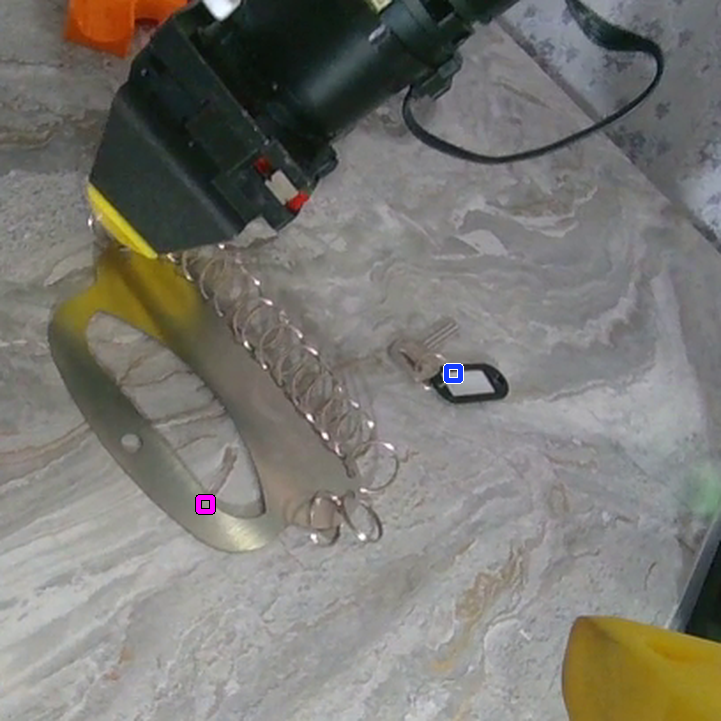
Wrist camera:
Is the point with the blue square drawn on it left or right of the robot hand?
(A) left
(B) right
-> B
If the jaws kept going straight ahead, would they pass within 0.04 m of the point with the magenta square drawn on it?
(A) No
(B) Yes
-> A
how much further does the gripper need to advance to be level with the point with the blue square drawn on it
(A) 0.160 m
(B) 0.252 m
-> B
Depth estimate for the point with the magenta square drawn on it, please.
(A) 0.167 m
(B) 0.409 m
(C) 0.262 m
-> C
